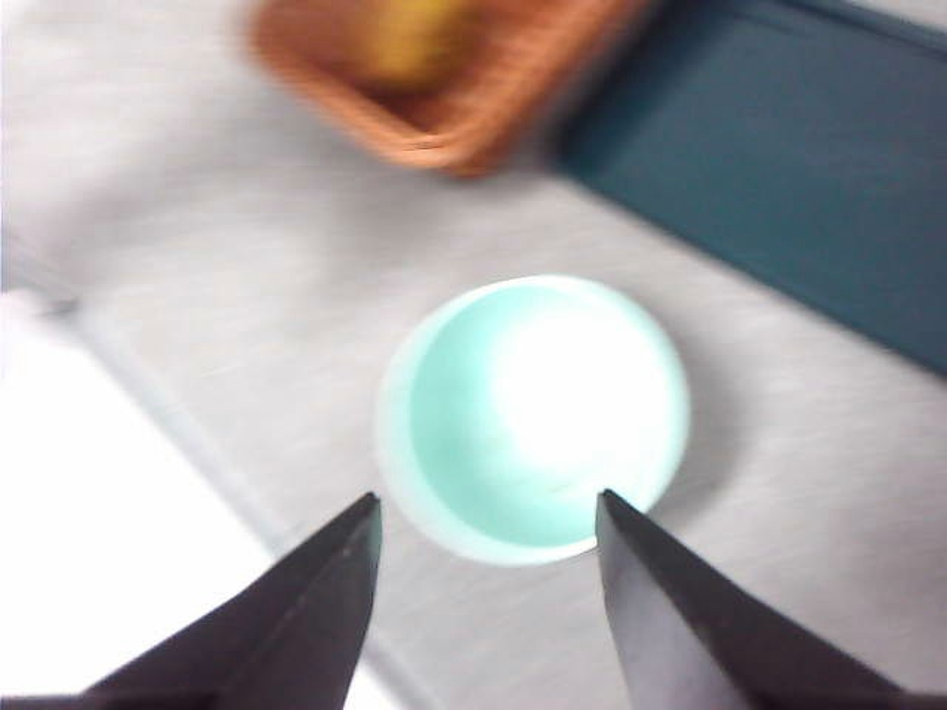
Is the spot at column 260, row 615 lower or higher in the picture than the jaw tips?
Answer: In the picture, the spot at column 260, row 615 appears lower than the jaw tips.
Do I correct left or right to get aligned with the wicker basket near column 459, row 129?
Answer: left
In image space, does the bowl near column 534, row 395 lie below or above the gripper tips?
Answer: In the shot, the bowl near column 534, row 395 is above the gripper tips.
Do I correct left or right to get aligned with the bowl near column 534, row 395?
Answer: right
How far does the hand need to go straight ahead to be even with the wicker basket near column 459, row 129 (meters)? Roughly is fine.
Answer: 0.24 metres from the fingertips.
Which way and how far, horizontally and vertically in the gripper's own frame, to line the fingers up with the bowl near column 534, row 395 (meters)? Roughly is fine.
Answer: It's 0.02 metres to the right and 0.07 metres down.
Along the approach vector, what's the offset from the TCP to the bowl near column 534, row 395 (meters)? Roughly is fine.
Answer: Approx. 0.20 metres.
